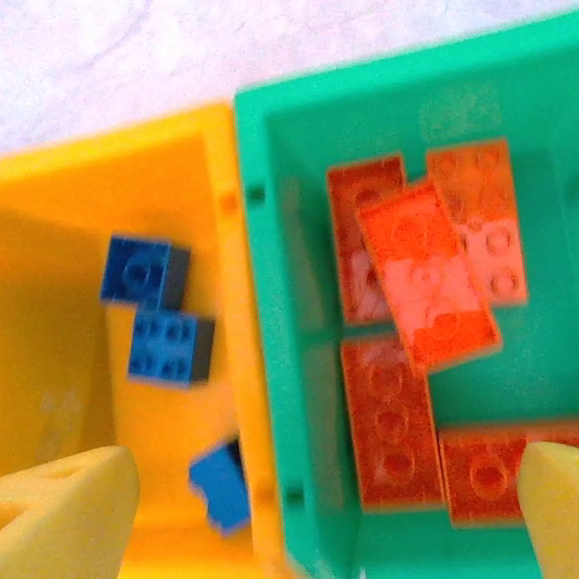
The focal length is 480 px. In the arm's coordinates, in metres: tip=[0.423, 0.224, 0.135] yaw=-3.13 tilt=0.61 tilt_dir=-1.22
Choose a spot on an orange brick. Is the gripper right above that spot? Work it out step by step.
Orange brick: at (390, 403)
Spot straight below the gripper: (380, 408)
Gap right in the picture ≈ 0.004 m
Gap up in the picture ≈ 0.002 m
Picture right, in the arm's axes = (cos(yaw), sin(yaw)) = (cos(-3.13), sin(-3.13)) = (-1.000, -0.012)
Picture up, in the arm's axes = (-sin(yaw), cos(yaw)) = (0.012, -1.000)
Move = gap right * picture right + gap up * picture up = 0.004 * (-1.000, -0.012) + 0.002 * (0.012, -1.000) = (-0.004, -0.002) m
Goal = tip + move = (0.423, 0.224) + (-0.004, -0.002) = (0.419, 0.222) m
Distance to move = sqrt((-0.004)^2 + (-0.002)^2) = 0.004 m
Lined up (within 0.02 m)? 0.004 < 0.02, so yes
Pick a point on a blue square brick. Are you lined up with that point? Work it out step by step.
Blue square brick: at (216, 473)
Spot straight below the gripper: (380, 408)
Gap right in the picture ≈ -0.065 m
Gap up in the picture ≈ -0.026 m
Picture right, in the arm's axes = (cos(yaw), sin(yaw)) = (cos(-3.13), sin(-3.13)) = (-1.000, -0.012)
Picture up, in the arm's axes = (-sin(yaw), cos(yaw)) = (0.012, -1.000)
Move = gap right * picture right + gap up * picture up = -0.065 * (-1.000, -0.012) + (-0.026) * (0.012, -1.000) = (0.065, 0.027) m
Goal = tip + move = (0.423, 0.224) + (0.065, 0.027) = (0.488, 0.251) m
Distance to move = sqrt(0.065^2 + 0.027^2) = 0.070 m
Lined up (within 0.02 m)? 0.070 >= 0.02, so no
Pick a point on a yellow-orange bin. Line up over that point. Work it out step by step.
Yellow-orange bin: at (39, 391)
Spot straight below the gripper: (380, 408)
Gap right in the picture ≈ -0.137 m
Gap up in the picture ≈ 0.006 m
Picture right, in the arm's axes = (cos(yaw), sin(yaw)) = (cos(-3.13), sin(-3.13)) = (-1.000, -0.012)
Picture up, in the arm's axes = (-sin(yaw), cos(yaw)) = (0.012, -1.000)
Move = gap right * picture right + gap up * picture up = -0.137 * (-1.000, -0.012) + 0.006 * (0.012, -1.000) = (0.137, -0.004) m
Goal = tip + move = (0.423, 0.224) + (0.137, -0.004) = (0.560, 0.220) m
Distance to move = sqrt(0.137^2 + (-0.004)^2) = 0.137 m
Lined up already (within 0.02 m)? 0.137 >= 0.02, so no
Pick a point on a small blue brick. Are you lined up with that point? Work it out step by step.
Small blue brick: at (146, 272)
Spot straight below the gripper: (380, 408)
Gap right in the picture ≈ -0.106 m
Gap up in the picture ≈ 0.058 m
Picture right, in the arm's axes = (cos(yaw), sin(yaw)) = (cos(-3.13), sin(-3.13)) = (-1.000, -0.012)
Picture up, in the arm's axes = (-sin(yaw), cos(yaw)) = (0.012, -1.000)
Move = gap right * picture right + gap up * picture up = -0.106 * (-1.000, -0.012) + 0.058 * (0.012, -1.000) = (0.107, -0.057) m
Goal = tip + move = (0.423, 0.224) + (0.107, -0.057) = (0.530, 0.167) m
Distance to move = sqrt(0.107^2 + (-0.057)^2) = 0.121 m
Lined up (within 0.02 m)? 0.121 >= 0.02, so no
